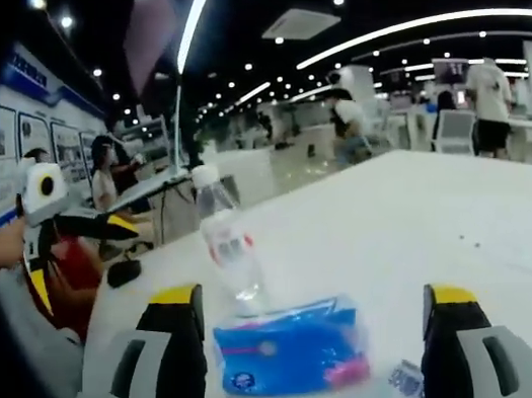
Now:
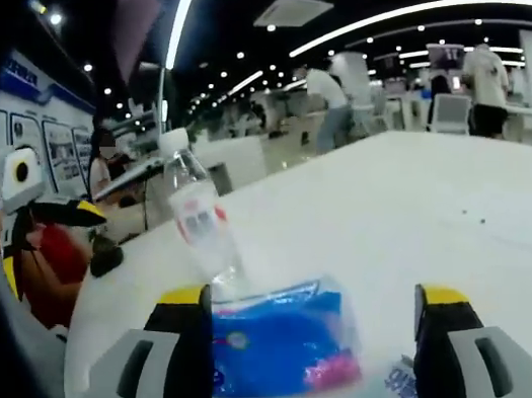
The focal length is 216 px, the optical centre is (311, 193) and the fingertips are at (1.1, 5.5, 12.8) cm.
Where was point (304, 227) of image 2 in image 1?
[319, 248]
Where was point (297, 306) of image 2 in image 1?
[316, 320]
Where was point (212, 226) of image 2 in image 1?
[241, 251]
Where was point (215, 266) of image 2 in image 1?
[241, 284]
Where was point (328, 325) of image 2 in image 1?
[344, 335]
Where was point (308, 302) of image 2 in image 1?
[327, 316]
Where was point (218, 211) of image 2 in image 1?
[247, 238]
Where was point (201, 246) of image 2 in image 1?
[229, 267]
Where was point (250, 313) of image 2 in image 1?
[275, 326]
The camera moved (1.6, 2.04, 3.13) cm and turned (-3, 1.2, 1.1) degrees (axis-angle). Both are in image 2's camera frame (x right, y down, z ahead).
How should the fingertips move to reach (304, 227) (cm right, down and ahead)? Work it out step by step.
In image 1: (319, 248)
Lens distortion: too large to triangulate
Estimated depth ≈ 30.4 cm
Right of the camera = (x − centre x) × depth / focal length = (304 − 311) × 30.4 / 216 = -1.0 cm
Down from the camera = (y − centre y) × depth / focal length = (227 − 193) × 30.4 / 216 = 4.8 cm
From the fingertips = (right, down, depth) − fingertips = (-1.0, 4.8, 30.4) − (1.1, 5.5, 12.8) = (-2.1, -0.7, 17.6) cm
Between the fingers? no
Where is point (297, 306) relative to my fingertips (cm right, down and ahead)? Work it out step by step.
In image 1: (316, 320)
Lens distortion: too large to triangulate
Estimated depth ≈ 13.4 cm
Right of the camera ≈ -1.0 cm
Down from the camera ≈ 7.8 cm
From the fingertips = (right, down, depth) − fingertips = (-1.0, 7.8, 13.4) − (1.1, 5.5, 12.8) = (-2.1, 2.3, 0.6) cm
Between the fingers? no
